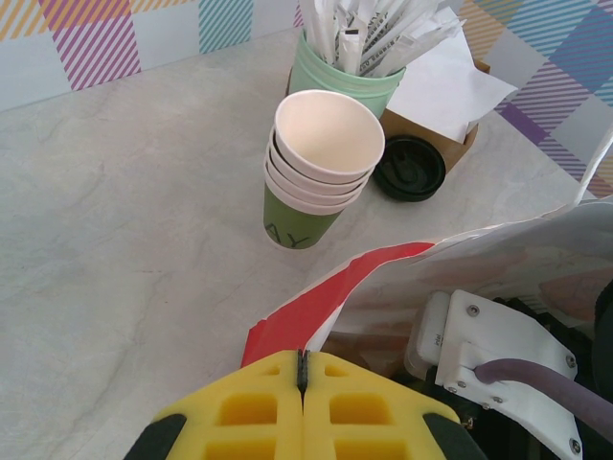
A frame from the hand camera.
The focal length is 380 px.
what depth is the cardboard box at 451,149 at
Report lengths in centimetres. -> 47.9 centimetres
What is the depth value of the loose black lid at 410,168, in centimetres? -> 48.3 centimetres
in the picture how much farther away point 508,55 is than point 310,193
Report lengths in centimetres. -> 34.5 centimetres
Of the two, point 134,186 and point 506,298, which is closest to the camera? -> point 506,298
